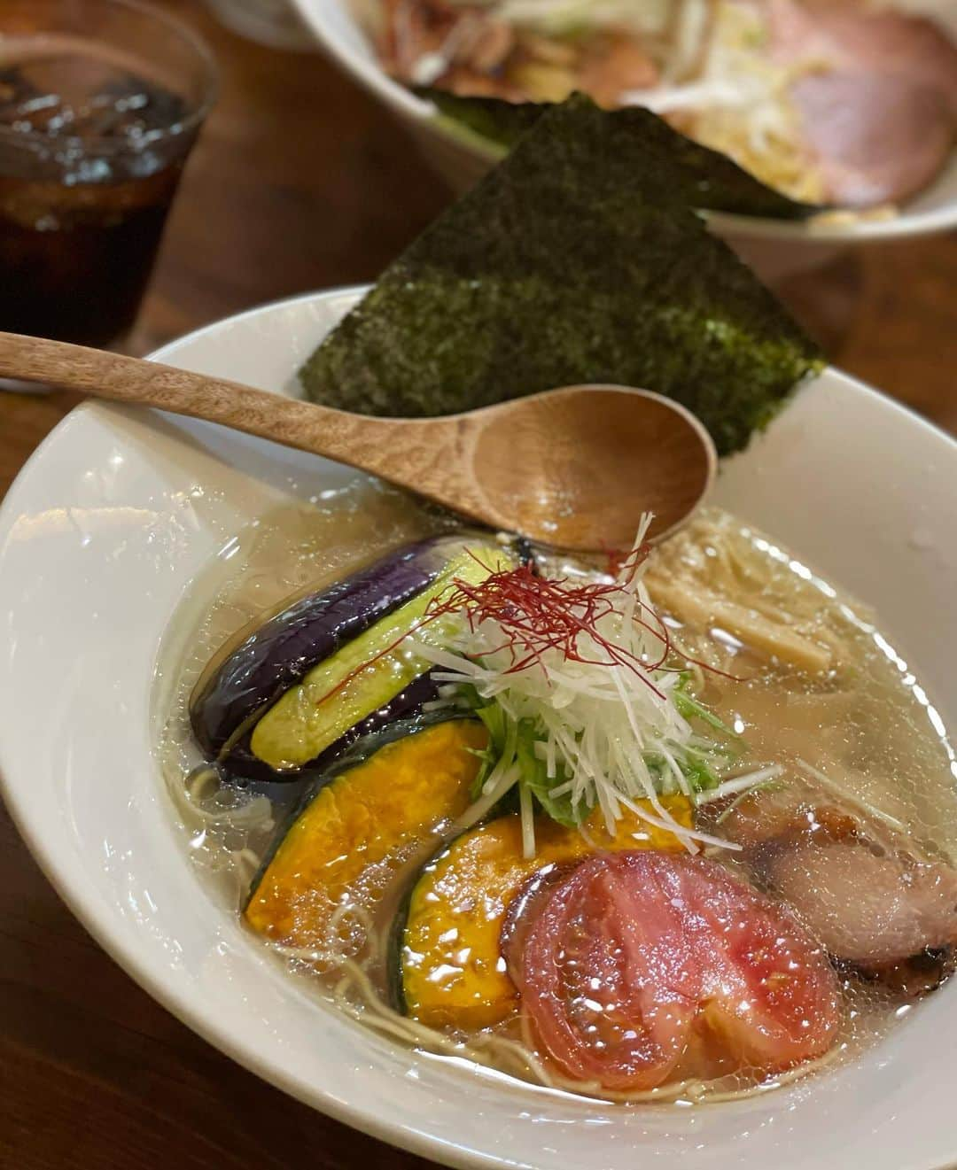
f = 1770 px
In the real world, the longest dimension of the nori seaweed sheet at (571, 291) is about 0.10 m.
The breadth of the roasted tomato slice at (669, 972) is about 0.05 m.
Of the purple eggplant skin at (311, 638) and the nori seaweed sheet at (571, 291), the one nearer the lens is the purple eggplant skin.
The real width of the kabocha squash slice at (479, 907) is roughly 0.03 m.
